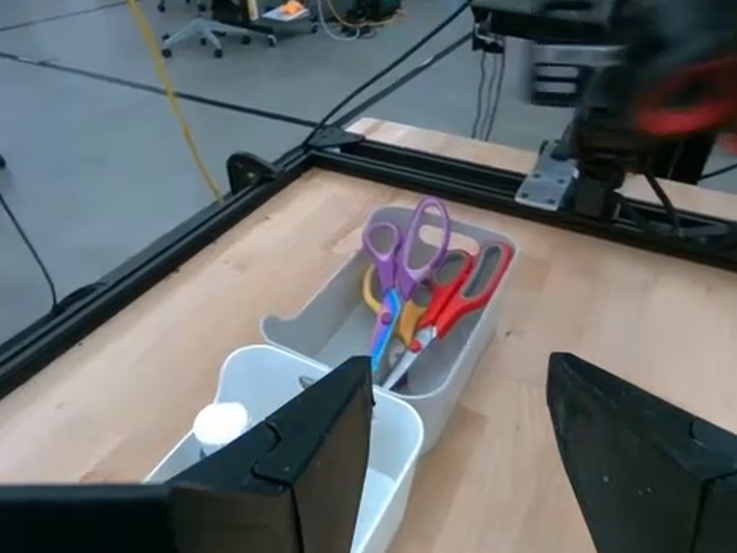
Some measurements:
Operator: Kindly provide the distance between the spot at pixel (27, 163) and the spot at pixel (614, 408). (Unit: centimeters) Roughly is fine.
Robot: 316
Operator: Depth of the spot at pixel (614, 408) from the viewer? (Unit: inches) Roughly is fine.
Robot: 3
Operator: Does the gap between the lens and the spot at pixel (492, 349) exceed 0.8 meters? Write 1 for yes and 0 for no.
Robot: 0
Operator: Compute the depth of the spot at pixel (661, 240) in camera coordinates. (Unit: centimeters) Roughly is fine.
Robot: 52
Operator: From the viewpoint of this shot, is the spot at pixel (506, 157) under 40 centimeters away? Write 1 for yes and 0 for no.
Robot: 0
